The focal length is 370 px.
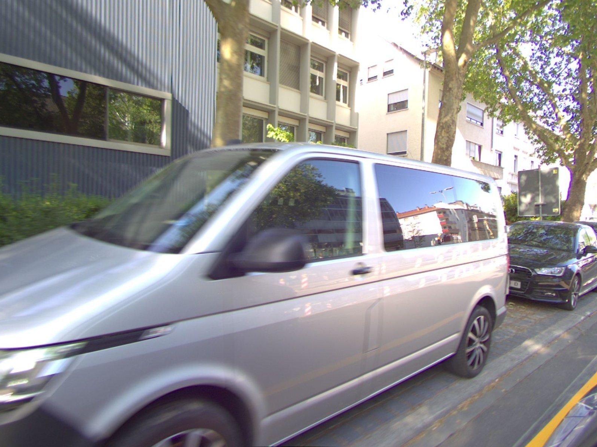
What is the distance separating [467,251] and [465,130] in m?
29.6

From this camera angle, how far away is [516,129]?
36.5 metres

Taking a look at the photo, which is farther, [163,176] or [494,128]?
[494,128]

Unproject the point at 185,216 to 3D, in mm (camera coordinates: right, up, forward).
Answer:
(-541, 30, 1761)

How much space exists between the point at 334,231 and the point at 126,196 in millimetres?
1660

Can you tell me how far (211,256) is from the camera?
3.47 metres

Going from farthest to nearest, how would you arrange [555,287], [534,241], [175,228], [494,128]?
1. [494,128]
2. [534,241]
3. [555,287]
4. [175,228]

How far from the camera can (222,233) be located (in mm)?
3472

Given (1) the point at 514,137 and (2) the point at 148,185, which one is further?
(1) the point at 514,137

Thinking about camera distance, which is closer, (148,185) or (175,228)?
(175,228)

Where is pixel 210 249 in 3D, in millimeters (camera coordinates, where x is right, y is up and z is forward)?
(-831, -230, 3470)

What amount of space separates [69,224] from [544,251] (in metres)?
7.07

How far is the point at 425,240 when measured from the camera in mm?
2592

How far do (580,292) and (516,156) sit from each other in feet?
116

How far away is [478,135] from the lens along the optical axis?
3088cm

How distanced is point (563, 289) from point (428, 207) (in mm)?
4809

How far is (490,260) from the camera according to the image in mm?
3466

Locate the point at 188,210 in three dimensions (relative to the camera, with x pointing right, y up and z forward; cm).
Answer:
(-58, 7, 192)

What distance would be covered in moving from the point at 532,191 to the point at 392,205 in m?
13.3

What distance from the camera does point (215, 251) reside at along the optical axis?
11.6 feet

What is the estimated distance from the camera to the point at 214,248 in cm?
313

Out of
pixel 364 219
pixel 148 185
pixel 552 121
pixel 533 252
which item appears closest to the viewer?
pixel 364 219

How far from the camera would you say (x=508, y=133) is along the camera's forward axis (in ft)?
115
